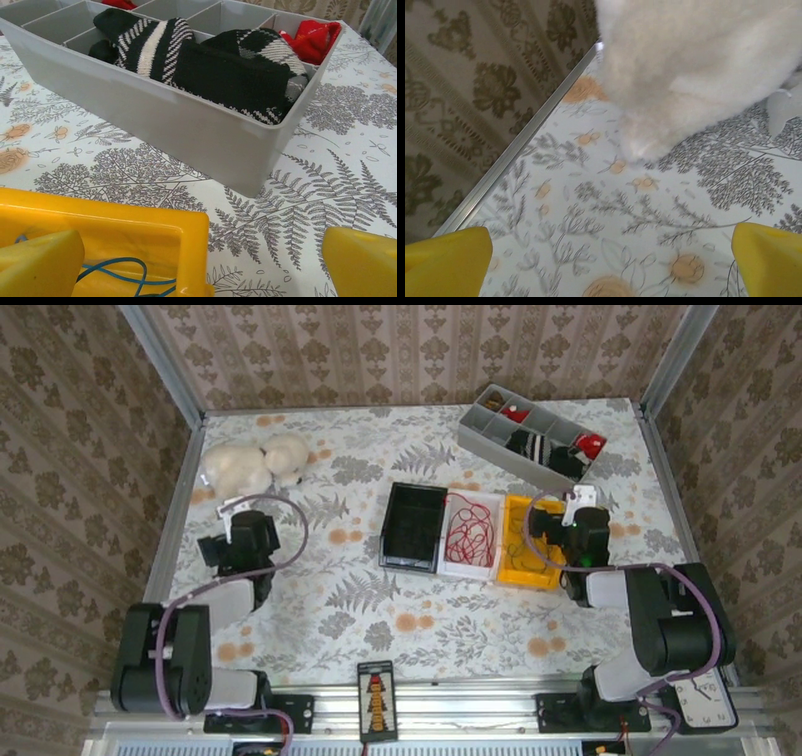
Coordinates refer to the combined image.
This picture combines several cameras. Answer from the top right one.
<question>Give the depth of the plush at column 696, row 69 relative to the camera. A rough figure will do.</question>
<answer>15 cm.</answer>
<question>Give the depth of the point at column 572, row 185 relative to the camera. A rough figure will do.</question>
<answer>21 cm.</answer>
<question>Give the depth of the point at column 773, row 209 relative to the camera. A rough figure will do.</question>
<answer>16 cm.</answer>
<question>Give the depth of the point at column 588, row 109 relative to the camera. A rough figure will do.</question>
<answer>26 cm.</answer>
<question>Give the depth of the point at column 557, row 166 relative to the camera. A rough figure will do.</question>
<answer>23 cm.</answer>
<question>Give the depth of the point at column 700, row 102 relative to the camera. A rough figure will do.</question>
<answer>17 cm.</answer>
